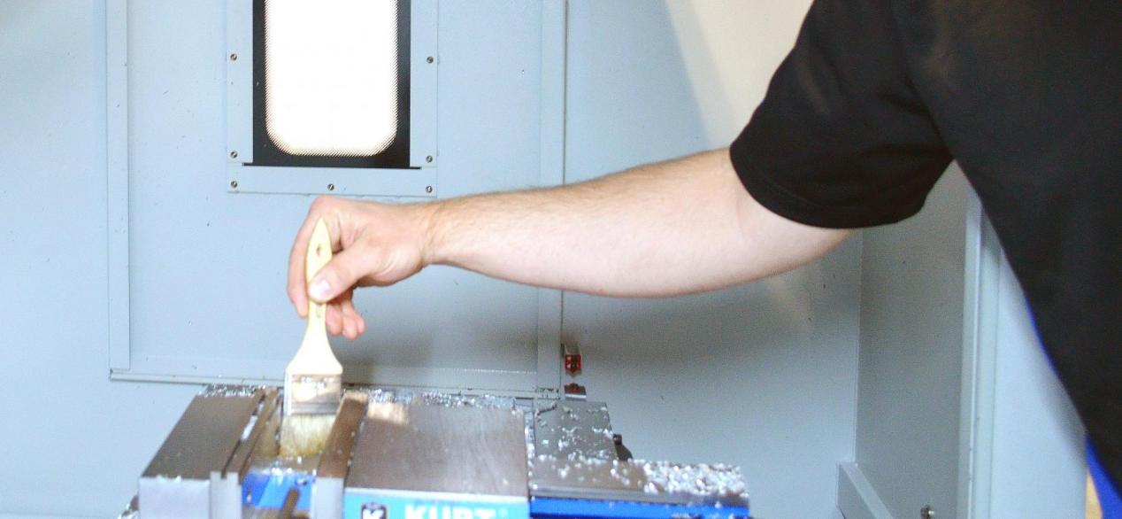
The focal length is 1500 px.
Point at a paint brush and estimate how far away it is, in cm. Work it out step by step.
Pixel: (312, 368)
Endpoints: (305, 454), (321, 218)
Size in pixels = sqrt((321 - 305)^2 + (454 - 218)^2) = 237 px
Physical size: about 20.0 cm
Depth = focal length * physical size / size in pixels = 1500 * 20.0 / 237 = 126.6 cm
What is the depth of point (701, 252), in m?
1.410
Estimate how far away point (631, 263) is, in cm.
141.9
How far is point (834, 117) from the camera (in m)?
1.250
